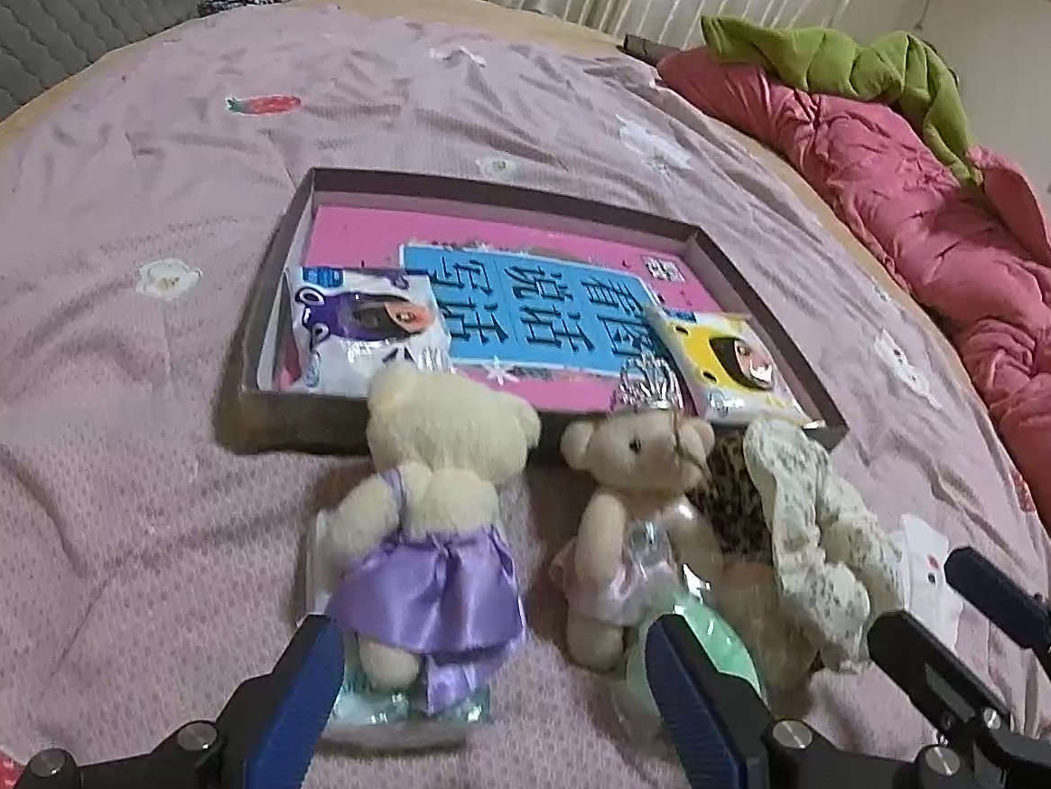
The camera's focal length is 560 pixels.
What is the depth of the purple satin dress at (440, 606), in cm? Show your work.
Actual size ≈ 5.0 cm
Opposite edges: (360, 561), (510, 646)
Size in the image = √((510 - 360)² + (646 - 561)²) = 172 px
Depth = focal length · actual size / size in the image = 560 · 5.0 / 172 = 16.3 cm
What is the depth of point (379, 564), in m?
0.157
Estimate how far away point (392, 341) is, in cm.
22.7
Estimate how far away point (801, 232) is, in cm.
54.5
